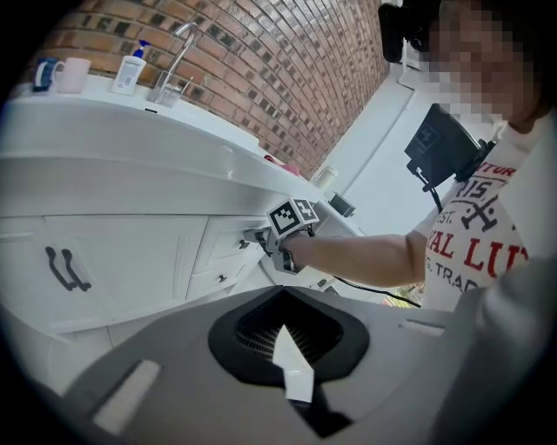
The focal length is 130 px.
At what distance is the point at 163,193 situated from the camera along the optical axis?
0.149m

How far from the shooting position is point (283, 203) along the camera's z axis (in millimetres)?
265

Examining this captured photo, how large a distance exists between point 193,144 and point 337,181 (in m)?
1.611

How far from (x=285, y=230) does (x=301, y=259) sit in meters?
0.072

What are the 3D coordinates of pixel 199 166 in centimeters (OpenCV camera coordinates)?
(-10.6, -7.1, 15.1)

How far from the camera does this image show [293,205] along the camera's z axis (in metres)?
0.252

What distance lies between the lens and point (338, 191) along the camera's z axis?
1.469 meters

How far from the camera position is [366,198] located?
131.0 cm

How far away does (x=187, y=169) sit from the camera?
143 mm

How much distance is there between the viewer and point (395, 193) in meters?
1.148

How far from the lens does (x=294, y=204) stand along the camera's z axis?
9.91 inches

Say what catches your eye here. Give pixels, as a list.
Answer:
- tap (178, 52)
- cup (70, 75)
- bottle (132, 69)

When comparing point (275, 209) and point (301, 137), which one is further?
point (301, 137)

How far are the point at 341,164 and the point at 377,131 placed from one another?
2.117ft

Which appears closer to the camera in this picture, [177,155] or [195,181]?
[177,155]

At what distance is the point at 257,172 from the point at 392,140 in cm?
184.3

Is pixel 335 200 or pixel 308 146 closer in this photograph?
pixel 335 200

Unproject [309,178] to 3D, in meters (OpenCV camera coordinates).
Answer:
(0.378, -0.536, 1.635)
